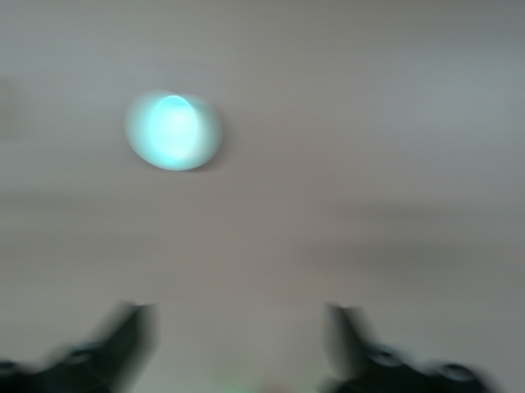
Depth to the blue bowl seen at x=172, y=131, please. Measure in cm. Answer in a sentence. From the viewpoint of this photo, the blue bowl seen at x=172, y=131 is 55.1 cm away.
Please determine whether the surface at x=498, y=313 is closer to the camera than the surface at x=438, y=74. no
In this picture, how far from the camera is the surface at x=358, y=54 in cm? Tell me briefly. The surface at x=358, y=54 is at a depth of 52.3 cm.
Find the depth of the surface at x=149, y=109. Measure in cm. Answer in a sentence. The estimated depth of the surface at x=149, y=109 from the camera is 51.3 cm.
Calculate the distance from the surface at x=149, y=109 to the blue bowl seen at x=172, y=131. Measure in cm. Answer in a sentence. The straight-line distance between the surface at x=149, y=109 and the blue bowl seen at x=172, y=131 is 5.4 cm.
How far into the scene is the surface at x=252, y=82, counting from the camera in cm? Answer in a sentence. The surface at x=252, y=82 appears at a camera distance of 53.5 cm.
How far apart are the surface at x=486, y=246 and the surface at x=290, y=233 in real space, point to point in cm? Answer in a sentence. The distance separating the surface at x=486, y=246 and the surface at x=290, y=233 is roughly 36.6 cm.
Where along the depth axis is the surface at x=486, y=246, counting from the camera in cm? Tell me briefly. The depth at the surface at x=486, y=246 is 58.5 cm.
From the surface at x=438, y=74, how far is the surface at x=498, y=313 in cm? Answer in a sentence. The surface at x=438, y=74 and the surface at x=498, y=313 are 46.8 cm apart.
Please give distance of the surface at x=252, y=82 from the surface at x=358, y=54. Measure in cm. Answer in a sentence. The surface at x=252, y=82 and the surface at x=358, y=54 sit about 18.2 cm from each other.
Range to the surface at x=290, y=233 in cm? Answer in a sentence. The surface at x=290, y=233 appears at a camera distance of 58.6 cm.
